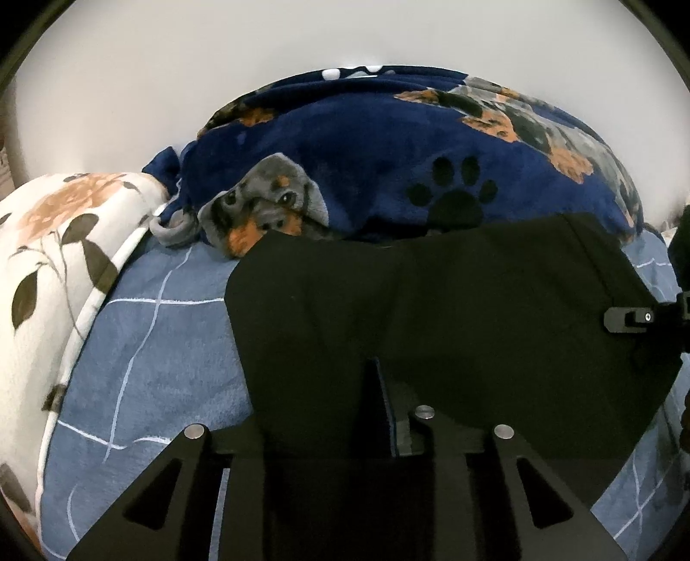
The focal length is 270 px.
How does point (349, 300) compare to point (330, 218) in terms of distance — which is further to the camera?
point (330, 218)

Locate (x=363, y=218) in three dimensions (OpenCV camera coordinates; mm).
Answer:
(14, -57, 203)

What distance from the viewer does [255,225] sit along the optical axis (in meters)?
0.20

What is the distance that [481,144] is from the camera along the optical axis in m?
0.18

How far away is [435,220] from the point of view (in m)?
0.20

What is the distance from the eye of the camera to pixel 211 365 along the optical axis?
0.469 ft

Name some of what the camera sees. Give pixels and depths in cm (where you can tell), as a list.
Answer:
- black pants (475, 311): 14.5 cm
- navy dog-print blanket (410, 164): 18.3 cm
- blue grid bedspread (164, 345): 15.2 cm
- white floral pillow (56, 259)

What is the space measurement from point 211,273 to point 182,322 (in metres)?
0.05

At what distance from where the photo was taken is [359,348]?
129 millimetres

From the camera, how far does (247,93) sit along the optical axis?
0.26m

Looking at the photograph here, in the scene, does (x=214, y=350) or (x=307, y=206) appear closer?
(x=214, y=350)

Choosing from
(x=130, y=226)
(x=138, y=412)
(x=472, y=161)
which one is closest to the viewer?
(x=138, y=412)

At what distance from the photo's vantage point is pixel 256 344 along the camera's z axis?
0.398 feet

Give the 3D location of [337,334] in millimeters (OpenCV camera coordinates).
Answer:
(-4, 21, 130)

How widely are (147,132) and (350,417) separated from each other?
0.45 m

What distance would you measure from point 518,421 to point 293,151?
238 mm

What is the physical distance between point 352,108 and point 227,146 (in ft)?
0.47

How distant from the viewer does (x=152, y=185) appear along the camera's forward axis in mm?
257
